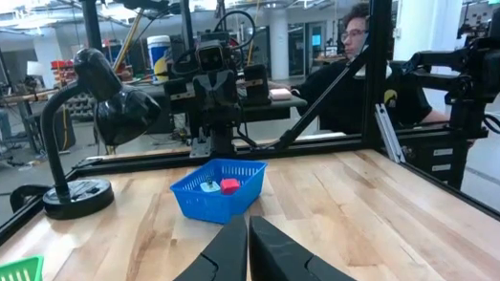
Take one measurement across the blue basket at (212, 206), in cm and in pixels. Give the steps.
Physical span ≈ 17.8 cm
Edges: (183, 214), (265, 162)
Span in the image = sqrt((265 - 183)^2 + (214 - 162)^2) = 97 px
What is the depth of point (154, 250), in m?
0.456
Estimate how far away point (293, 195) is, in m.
0.560
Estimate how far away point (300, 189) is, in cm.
58.1
